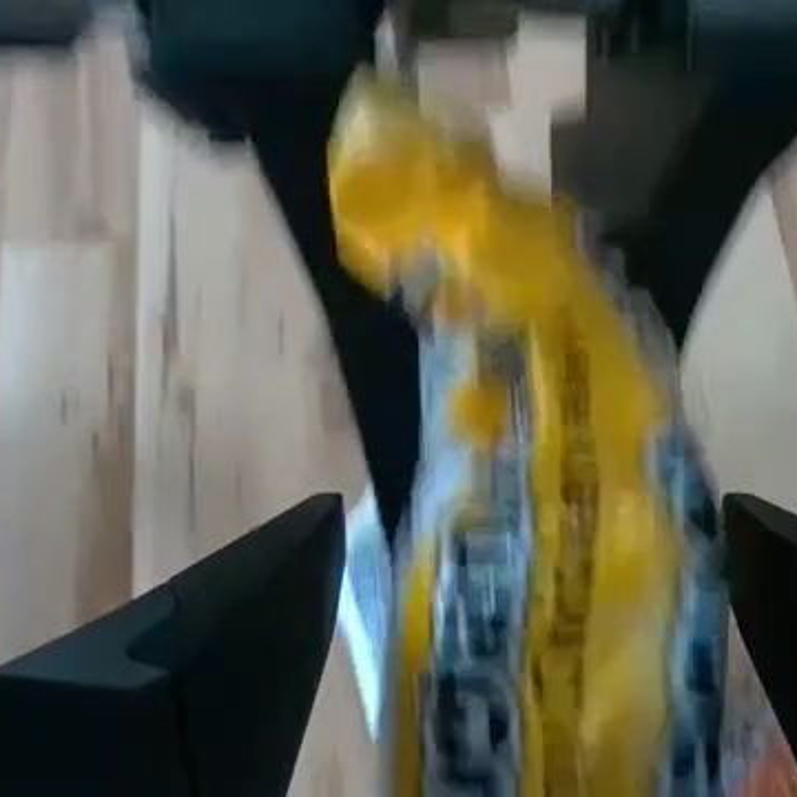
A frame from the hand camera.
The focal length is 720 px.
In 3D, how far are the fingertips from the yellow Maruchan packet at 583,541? 4 cm
